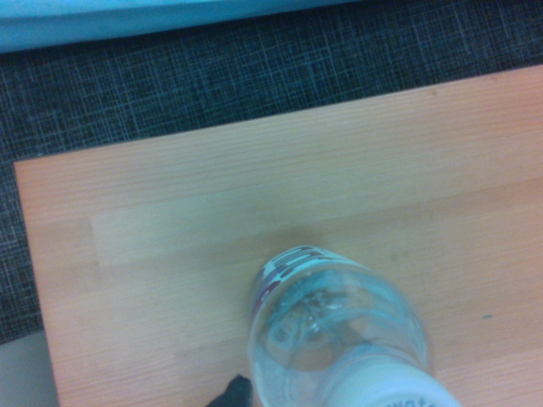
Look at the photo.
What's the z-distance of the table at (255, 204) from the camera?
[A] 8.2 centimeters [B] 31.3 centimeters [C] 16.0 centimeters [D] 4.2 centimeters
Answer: B
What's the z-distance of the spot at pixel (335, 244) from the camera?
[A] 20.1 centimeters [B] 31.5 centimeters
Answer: B
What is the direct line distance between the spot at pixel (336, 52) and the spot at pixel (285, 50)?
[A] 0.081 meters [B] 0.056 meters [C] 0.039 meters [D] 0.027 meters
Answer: A
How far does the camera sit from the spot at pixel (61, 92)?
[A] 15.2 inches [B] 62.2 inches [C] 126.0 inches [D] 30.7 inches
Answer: D
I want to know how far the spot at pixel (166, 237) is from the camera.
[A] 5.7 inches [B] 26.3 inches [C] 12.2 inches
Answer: C
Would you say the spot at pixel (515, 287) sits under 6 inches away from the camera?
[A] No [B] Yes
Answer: A
